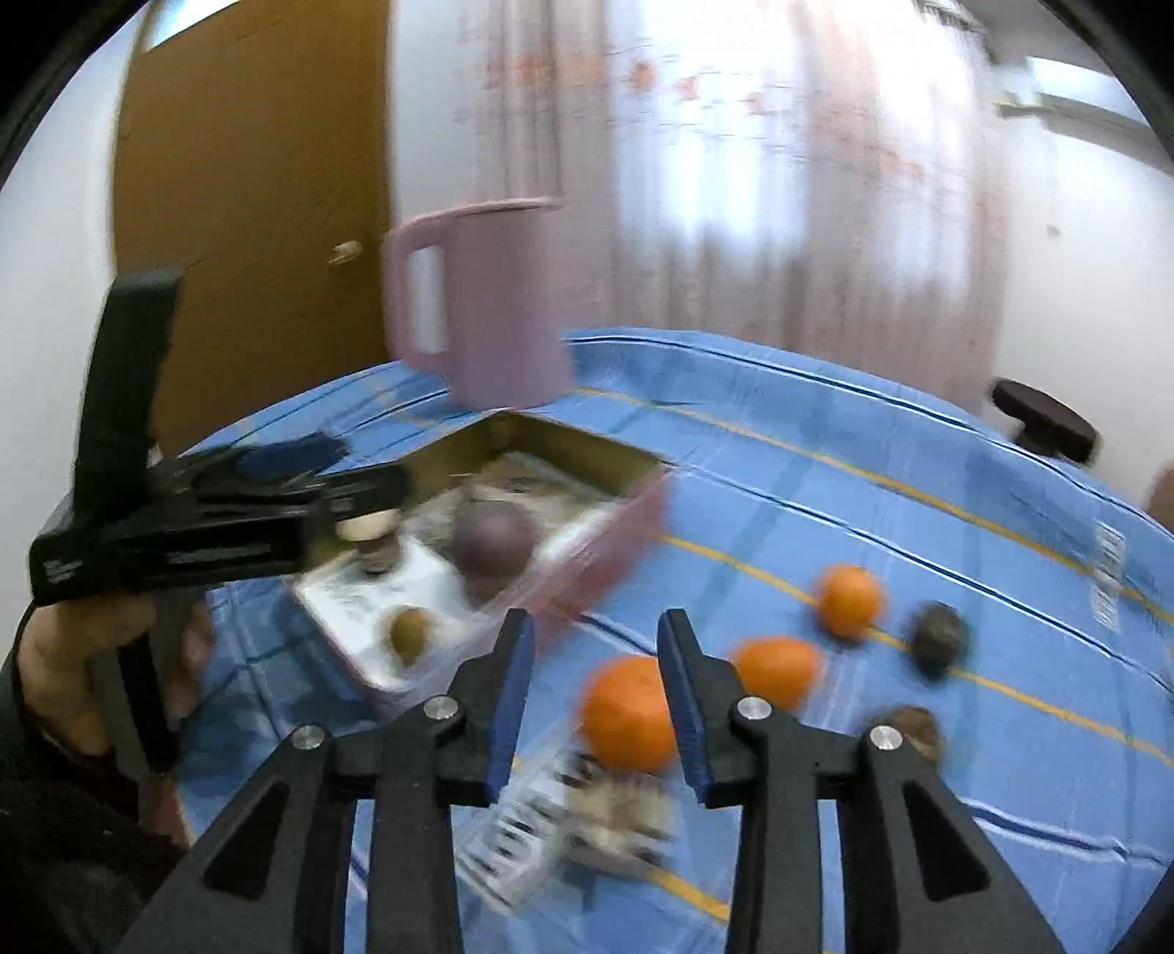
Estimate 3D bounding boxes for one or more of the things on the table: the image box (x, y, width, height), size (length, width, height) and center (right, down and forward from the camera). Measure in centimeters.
1. orange fruit: [817, 564, 68, 77]; [3.5, 2.4, 2.8]; [12.8, 6.2, 18.9] cm

